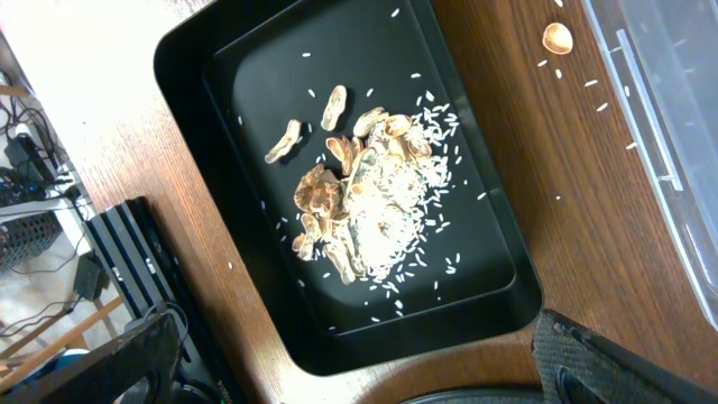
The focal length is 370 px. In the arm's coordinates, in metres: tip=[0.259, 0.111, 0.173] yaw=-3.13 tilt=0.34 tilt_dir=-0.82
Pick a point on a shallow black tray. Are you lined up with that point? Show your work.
Shallow black tray: at (232, 71)
Going straight down, the gripper lands at: (415, 201)
Offset right in the image ≈ -0.144 m
Offset up in the image ≈ 0.093 m
Image right, in the arm's axes = (cos(yaw), sin(yaw)) = (cos(-3.13), sin(-3.13)) = (-1.000, -0.012)
Image up, in the arm's axes = (-sin(yaw), cos(yaw)) = (0.012, -1.000)
Move = offset right × image right + offset up × image up = -0.144 × (-1.000, -0.012) + 0.093 × (0.012, -1.000) = (0.145, -0.091) m
Goal = tip + move = (0.259, 0.111) + (0.145, -0.091) = (0.404, 0.020) m
Length of the move = √(0.145² + (-0.091)²) = 0.171 m
Lined up (within 0.02 m)? 0.171 ≥ 0.02, so no
